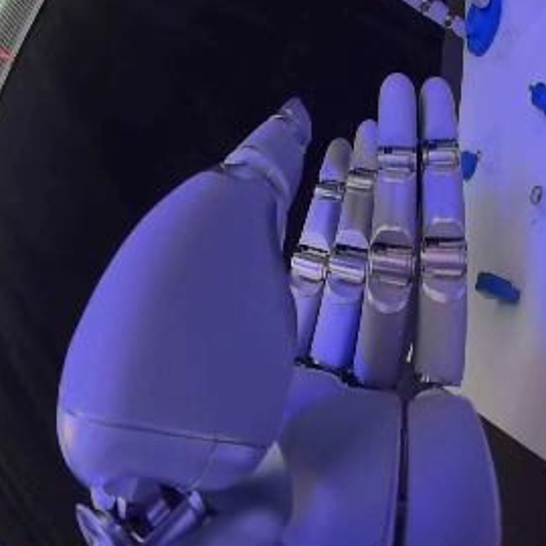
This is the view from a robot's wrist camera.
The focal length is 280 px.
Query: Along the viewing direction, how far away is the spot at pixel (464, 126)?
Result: Around 9.1in
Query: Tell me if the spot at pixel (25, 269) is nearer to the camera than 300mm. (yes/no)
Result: No
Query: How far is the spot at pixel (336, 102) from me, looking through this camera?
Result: Around 22.3in
